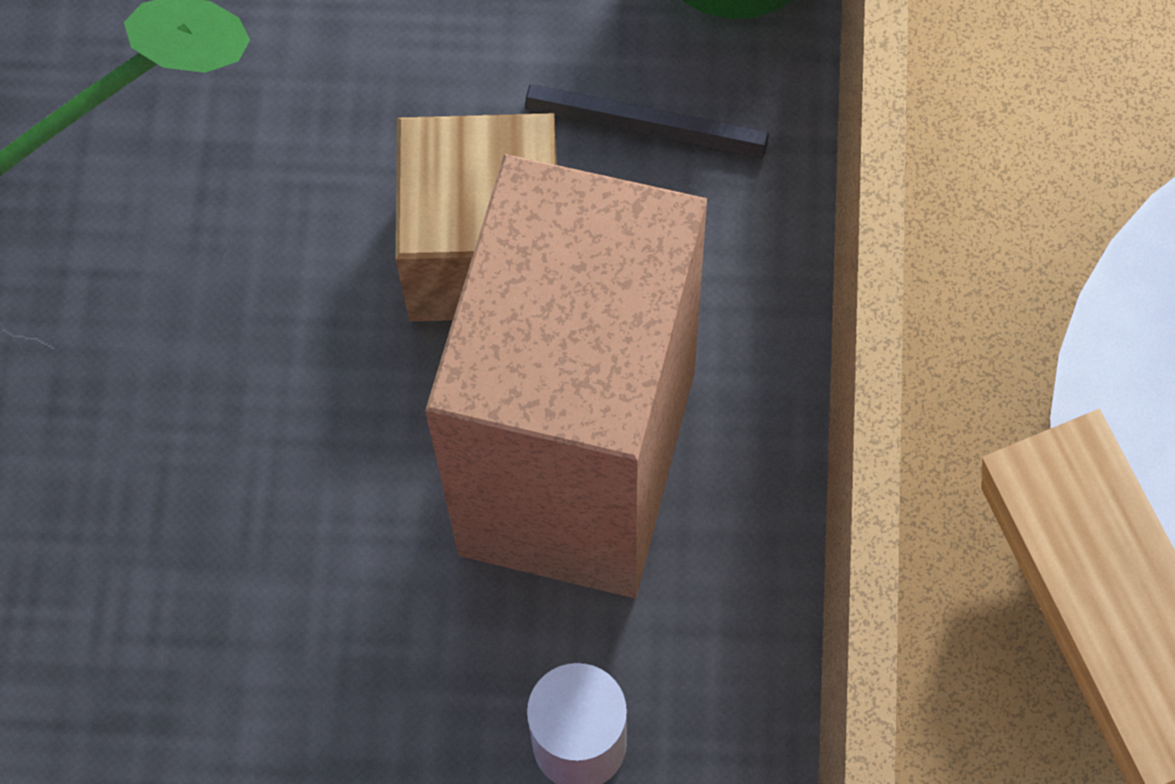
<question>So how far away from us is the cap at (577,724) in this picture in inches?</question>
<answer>19.9 in.</answer>
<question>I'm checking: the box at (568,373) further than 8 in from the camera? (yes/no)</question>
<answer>Yes.</answer>
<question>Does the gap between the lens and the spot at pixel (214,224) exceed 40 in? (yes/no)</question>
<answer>No.</answer>
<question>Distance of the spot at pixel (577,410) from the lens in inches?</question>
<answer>18.2 in.</answer>
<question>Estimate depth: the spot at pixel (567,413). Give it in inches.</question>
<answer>18.2 in.</answer>
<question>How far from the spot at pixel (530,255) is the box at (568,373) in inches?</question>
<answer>1.1 in.</answer>
